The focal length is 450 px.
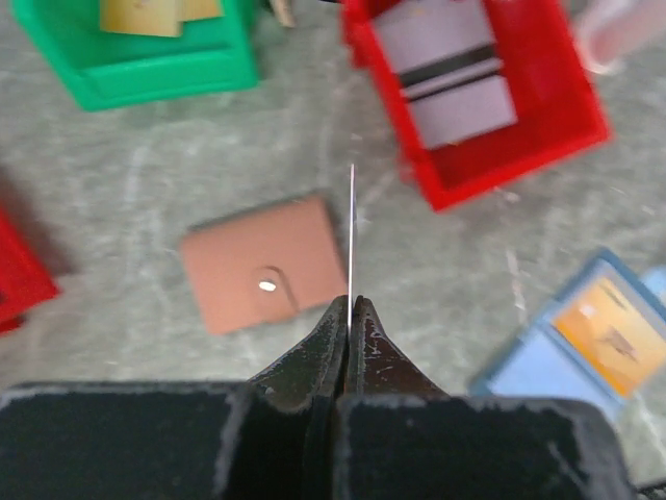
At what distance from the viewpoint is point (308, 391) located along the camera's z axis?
75mm

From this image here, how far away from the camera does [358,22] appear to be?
0.259 m

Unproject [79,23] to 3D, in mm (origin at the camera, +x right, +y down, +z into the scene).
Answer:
(-165, -148, 308)

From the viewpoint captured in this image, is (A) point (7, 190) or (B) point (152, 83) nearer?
(B) point (152, 83)

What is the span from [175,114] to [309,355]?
30.0cm

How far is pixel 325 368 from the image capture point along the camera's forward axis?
3.41 inches

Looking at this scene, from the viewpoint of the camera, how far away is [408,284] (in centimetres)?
34.4

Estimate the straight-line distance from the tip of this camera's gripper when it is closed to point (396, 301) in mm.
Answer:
201

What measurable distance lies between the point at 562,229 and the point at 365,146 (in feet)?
0.546

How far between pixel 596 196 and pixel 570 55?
0.127m

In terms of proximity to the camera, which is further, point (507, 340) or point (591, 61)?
point (507, 340)

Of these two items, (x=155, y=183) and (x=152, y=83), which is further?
(x=155, y=183)

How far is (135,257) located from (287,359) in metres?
0.294

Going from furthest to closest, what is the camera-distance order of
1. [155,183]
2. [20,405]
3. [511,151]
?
[155,183]
[511,151]
[20,405]

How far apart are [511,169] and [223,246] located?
19.9 cm

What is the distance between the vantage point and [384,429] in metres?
0.032

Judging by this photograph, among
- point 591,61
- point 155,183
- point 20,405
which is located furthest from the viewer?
point 155,183

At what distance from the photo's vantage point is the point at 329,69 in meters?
0.338

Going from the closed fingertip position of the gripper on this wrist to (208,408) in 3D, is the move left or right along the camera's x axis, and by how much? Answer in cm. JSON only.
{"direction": "left", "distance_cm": 1.7}

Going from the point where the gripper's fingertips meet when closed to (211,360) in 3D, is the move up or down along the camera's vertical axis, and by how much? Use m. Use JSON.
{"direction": "down", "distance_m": 0.067}

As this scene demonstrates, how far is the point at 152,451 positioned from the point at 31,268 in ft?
1.129

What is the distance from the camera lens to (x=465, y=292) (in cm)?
34.2

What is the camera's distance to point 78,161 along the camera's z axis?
0.349m

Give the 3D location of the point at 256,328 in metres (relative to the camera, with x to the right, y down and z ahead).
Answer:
(-0.058, 0.060, 0.350)

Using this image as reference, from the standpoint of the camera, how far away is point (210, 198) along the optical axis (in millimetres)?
346

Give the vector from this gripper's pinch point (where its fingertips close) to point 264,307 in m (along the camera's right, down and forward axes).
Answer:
(-0.055, 0.023, 0.177)

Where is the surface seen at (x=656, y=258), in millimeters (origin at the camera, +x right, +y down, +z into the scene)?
(258, 7, 335)
